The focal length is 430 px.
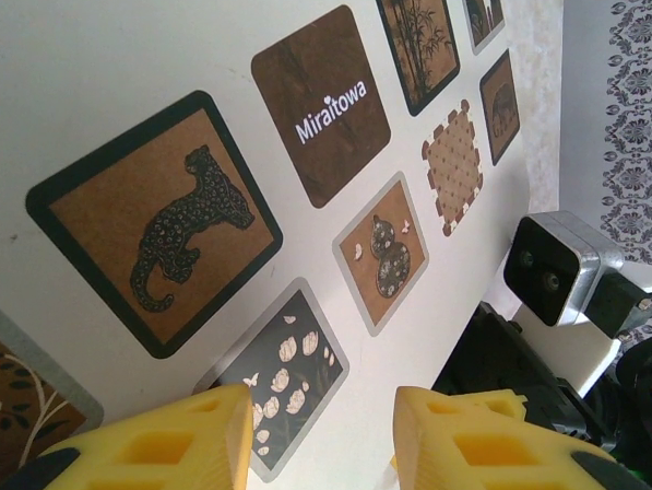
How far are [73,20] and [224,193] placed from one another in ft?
0.124

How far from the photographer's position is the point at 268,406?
4.06 inches

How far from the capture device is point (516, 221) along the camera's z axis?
219mm

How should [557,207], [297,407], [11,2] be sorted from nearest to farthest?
[11,2]
[297,407]
[557,207]

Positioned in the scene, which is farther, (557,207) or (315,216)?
(557,207)

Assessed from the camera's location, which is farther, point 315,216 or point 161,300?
point 315,216

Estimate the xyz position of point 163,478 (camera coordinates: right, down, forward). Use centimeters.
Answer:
(-2.2, 3.2, 5.7)

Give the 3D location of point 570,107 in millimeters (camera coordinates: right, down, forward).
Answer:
(333, -187, 587)

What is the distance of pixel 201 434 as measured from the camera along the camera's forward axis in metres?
0.068

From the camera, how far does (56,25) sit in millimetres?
64

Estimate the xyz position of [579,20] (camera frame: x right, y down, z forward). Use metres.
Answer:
(0.327, -0.290, 0.557)

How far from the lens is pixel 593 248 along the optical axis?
0.180 m

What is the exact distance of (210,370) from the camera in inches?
3.53

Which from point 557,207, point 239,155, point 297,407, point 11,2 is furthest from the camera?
point 557,207

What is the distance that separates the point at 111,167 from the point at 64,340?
2.9cm

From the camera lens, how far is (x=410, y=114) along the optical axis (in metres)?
0.137

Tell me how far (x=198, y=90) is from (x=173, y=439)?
63 mm

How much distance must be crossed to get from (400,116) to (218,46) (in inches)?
2.57

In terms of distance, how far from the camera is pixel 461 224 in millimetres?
172

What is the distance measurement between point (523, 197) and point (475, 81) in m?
0.079

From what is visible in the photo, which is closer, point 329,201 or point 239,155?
point 239,155

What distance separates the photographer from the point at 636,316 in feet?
0.584

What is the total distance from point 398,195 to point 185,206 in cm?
7.4
